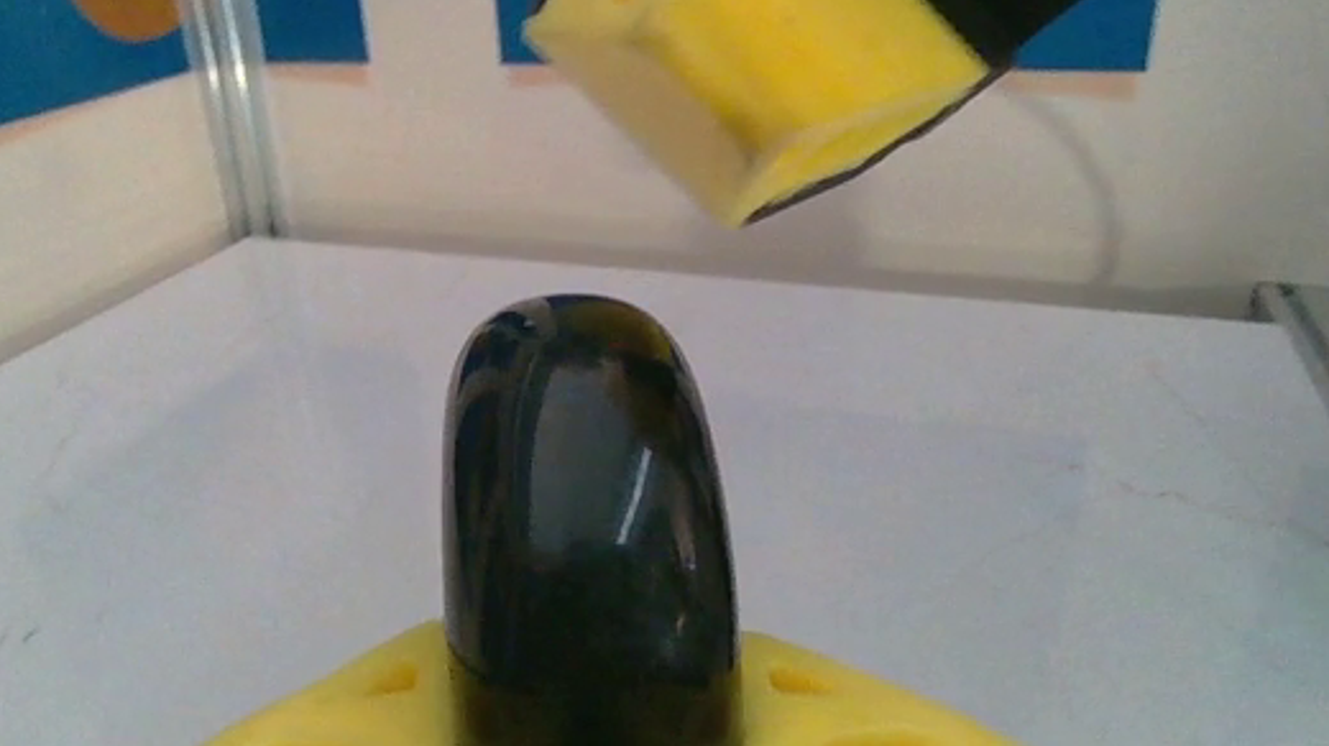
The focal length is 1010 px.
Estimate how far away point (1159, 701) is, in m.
0.316
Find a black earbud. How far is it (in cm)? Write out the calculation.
Location: (591, 583)
Edges: (445, 624), (735, 597)
Apparent size = √((735 − 445)² + (624 − 597)²) = 291 px
Real size ≈ 1.9 cm
Depth = focal length × real size ÷ apparent size = 1010 × 1.9 ÷ 291 = 6.6 cm
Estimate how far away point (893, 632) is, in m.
0.352
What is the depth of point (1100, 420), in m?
0.471
